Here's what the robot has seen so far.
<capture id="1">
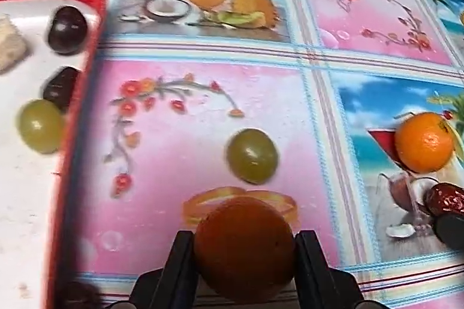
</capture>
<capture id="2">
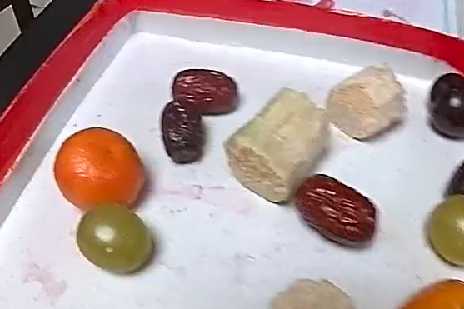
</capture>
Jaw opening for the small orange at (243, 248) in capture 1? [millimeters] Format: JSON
{"value_mm": 30}
